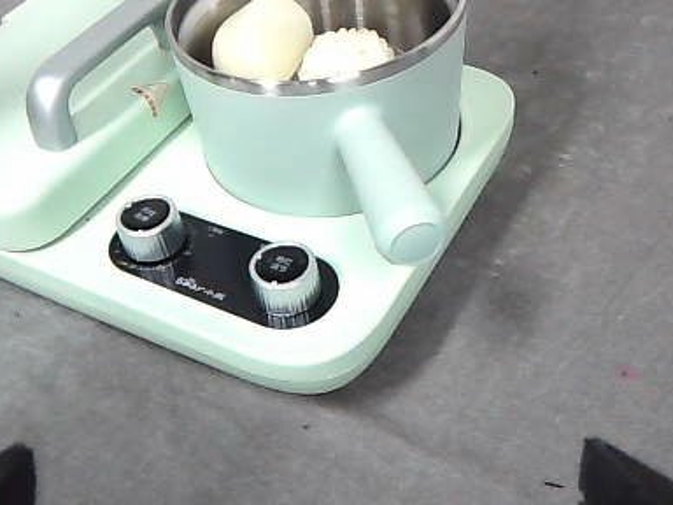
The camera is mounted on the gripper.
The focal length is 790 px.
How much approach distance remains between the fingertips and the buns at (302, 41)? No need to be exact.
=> approximately 350 mm
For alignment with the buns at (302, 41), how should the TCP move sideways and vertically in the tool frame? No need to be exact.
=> 3 mm to the left / 36 mm up
